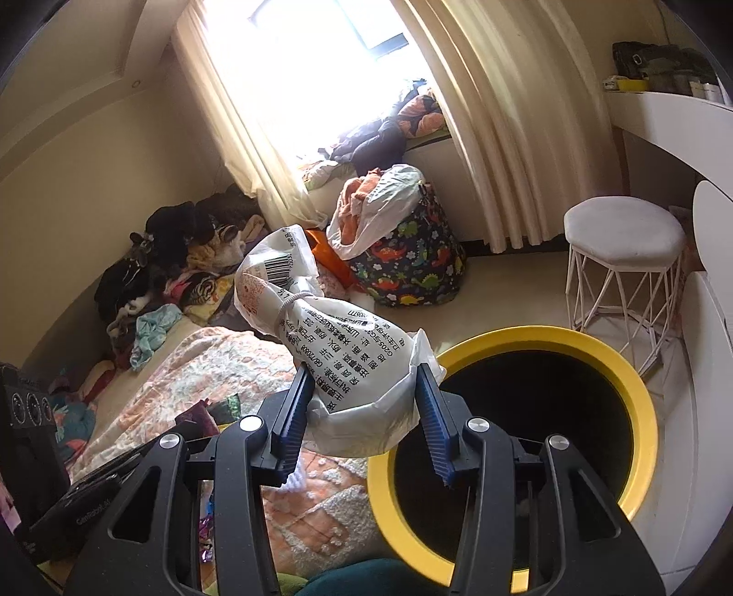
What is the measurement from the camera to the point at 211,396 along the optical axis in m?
0.470

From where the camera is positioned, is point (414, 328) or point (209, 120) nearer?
point (414, 328)

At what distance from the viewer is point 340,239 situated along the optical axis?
1.192 meters

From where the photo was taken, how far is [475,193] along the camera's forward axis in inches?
41.95

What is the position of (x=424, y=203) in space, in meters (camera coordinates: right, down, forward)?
(0.243, -0.398, 1.085)

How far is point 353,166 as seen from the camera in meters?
1.446

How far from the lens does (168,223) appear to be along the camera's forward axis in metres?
1.469

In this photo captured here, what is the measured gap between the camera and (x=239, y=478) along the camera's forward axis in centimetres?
5.1

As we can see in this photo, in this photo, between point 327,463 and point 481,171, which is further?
point 481,171

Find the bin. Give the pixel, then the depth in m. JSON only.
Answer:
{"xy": [527, 335], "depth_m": 0.274}

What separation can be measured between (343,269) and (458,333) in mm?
909

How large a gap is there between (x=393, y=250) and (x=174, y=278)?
1.369 m

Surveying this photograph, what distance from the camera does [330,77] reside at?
5.686ft

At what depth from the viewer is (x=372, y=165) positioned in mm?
1306

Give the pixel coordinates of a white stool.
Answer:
(623, 257)

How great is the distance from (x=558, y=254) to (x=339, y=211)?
1.042 meters

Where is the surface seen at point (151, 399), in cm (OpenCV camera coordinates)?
(-62.8, 29.0, 61.5)

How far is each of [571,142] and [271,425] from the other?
3.843 feet
